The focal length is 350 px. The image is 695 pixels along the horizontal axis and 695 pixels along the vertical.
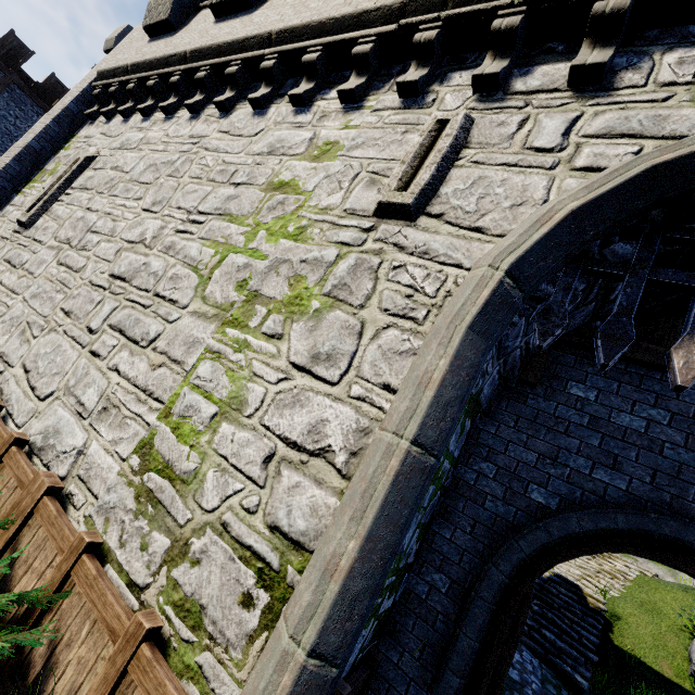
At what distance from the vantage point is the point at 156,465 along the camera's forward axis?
10.9 ft

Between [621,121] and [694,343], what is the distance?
2.10m

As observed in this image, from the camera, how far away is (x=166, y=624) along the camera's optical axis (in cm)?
260

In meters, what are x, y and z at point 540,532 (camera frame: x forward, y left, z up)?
(3.87, -2.14, -2.06)

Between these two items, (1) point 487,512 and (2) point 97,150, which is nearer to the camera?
(1) point 487,512

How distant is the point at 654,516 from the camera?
143 inches

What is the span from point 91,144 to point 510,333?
1082cm

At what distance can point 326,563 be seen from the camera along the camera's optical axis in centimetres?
218

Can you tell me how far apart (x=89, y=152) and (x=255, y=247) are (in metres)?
7.05

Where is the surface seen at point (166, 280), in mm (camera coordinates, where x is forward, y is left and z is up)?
(4754, 2474, 914)

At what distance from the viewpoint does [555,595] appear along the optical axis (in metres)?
11.5

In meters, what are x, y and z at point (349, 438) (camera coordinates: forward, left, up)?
(2.75, -0.01, -0.72)

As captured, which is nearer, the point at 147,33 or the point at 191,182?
the point at 191,182

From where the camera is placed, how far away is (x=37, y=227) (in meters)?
7.50

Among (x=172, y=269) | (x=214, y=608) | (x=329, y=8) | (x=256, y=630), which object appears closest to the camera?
(x=256, y=630)

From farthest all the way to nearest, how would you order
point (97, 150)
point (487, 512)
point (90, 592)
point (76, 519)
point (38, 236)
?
point (97, 150) > point (38, 236) > point (487, 512) > point (76, 519) > point (90, 592)

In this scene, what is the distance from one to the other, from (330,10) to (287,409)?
6.64 meters

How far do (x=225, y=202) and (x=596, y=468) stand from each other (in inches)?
238

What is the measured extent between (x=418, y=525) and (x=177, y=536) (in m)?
2.41

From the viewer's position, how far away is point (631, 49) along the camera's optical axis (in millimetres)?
3537

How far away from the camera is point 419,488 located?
7.60 feet

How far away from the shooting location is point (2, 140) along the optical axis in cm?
1892

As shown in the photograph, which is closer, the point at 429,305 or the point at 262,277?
the point at 429,305
